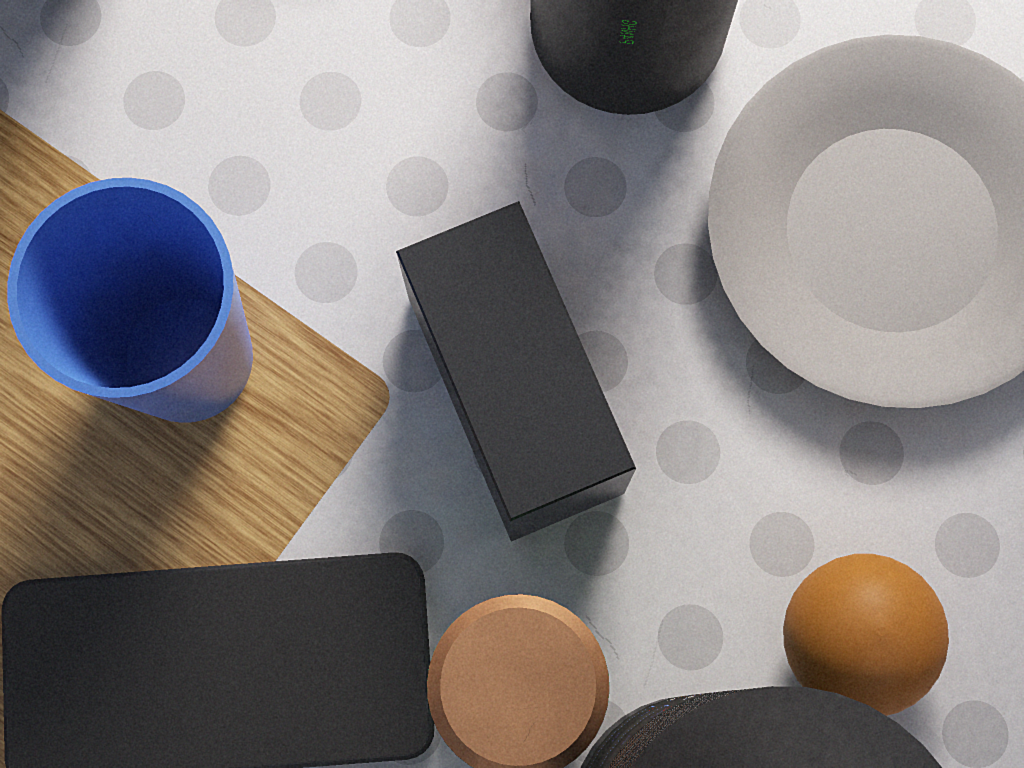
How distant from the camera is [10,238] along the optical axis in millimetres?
671

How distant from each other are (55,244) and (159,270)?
65mm

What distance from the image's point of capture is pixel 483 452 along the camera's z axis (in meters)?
0.583

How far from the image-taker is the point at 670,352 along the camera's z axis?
662 millimetres

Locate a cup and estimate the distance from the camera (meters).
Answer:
(132, 300), 0.643 meters

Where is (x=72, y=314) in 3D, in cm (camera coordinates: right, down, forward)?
(-15.0, -2.4, 60.1)

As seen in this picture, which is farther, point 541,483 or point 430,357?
point 430,357

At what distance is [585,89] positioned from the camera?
0.658m

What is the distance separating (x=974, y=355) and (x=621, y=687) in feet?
0.583

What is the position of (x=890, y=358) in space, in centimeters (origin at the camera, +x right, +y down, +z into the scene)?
(14.0, -0.9, 65.0)

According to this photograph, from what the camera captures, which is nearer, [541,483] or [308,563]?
[541,483]

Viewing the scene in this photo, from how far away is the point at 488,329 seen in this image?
591 mm

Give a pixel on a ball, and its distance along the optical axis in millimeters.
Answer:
(867, 632), 586 millimeters

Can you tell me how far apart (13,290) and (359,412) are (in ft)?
0.495

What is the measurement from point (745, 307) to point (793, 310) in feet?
0.070

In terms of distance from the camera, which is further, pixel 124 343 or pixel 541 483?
pixel 124 343

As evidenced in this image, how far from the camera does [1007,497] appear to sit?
651 millimetres

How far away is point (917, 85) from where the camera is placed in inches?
26.28

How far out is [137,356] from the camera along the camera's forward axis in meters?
0.658
